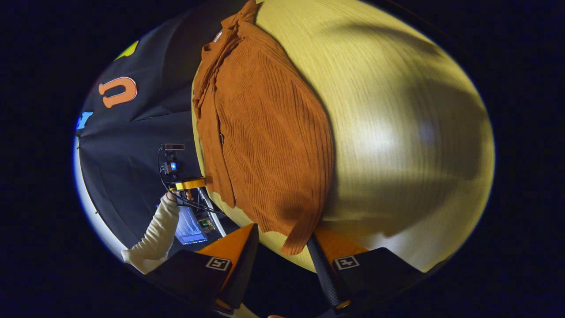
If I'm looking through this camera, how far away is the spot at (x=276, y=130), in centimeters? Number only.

12.6

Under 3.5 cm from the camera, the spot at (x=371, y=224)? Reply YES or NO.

NO

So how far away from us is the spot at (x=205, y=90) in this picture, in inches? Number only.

11.6

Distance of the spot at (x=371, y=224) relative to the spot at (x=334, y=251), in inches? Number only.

1.5

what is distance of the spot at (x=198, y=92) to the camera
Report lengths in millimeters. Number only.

316

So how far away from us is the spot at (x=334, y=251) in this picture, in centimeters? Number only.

7.2

